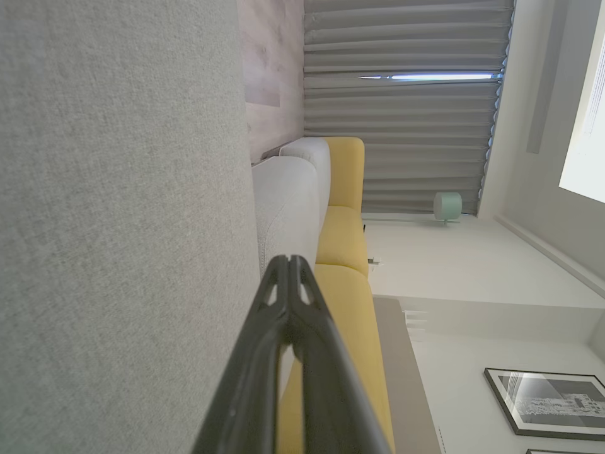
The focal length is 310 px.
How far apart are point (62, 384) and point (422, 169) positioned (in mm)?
3867

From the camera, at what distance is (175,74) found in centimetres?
18.9

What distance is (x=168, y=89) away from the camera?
182 millimetres

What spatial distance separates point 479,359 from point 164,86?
2210mm

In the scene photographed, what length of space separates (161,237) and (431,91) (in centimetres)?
377.8

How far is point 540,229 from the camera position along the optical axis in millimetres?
2912

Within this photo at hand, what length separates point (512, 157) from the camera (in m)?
3.38

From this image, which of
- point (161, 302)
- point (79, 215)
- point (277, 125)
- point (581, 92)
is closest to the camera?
point (79, 215)

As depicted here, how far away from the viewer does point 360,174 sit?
9.465 feet

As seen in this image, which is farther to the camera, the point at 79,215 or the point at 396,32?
the point at 396,32

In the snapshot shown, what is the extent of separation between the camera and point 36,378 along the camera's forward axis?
0.337 ft

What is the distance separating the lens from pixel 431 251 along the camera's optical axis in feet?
8.98

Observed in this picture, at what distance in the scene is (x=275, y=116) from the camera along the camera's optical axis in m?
2.14

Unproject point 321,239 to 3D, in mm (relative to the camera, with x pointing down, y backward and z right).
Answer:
(88, -2078, 125)

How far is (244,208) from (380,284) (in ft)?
6.55

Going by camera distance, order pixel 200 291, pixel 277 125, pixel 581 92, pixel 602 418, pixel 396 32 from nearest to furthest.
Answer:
pixel 200 291, pixel 602 418, pixel 277 125, pixel 581 92, pixel 396 32

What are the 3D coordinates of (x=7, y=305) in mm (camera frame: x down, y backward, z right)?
(26, -93, -98)

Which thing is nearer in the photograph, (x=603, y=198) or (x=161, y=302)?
(x=161, y=302)

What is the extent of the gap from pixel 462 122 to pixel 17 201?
3.94 metres

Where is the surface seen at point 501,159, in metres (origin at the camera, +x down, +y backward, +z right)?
(-0.723, -3.407, 2.149)

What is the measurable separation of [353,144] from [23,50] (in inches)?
112.47

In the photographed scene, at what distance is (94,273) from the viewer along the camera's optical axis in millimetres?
128

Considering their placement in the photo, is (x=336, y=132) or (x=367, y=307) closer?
(x=367, y=307)
